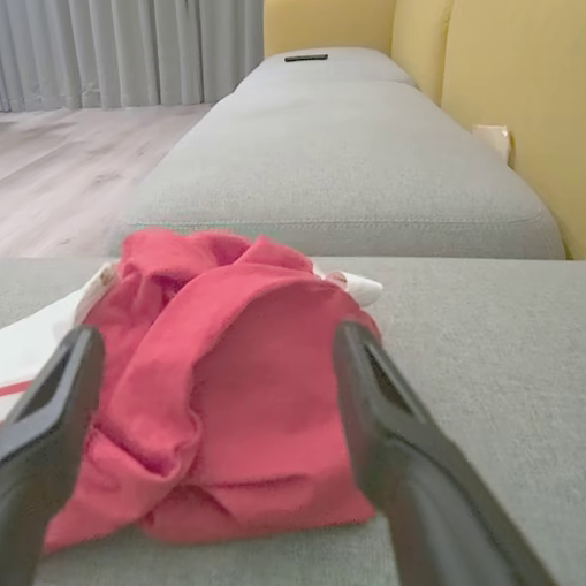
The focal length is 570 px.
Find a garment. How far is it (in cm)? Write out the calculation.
Position in the image: (217, 449)
Edge pixels: (113, 267), (127, 524)
Size in the image = √((127 − 113)² + (524 − 267)²) = 257 px
Physical size ≈ 9.8 cm
Depth = focal length × physical size ÷ size in the image = 570 × 9.8 ÷ 257 = 21.7 cm
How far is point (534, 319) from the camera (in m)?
0.344
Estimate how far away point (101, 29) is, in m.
3.741
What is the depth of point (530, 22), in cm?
85.2
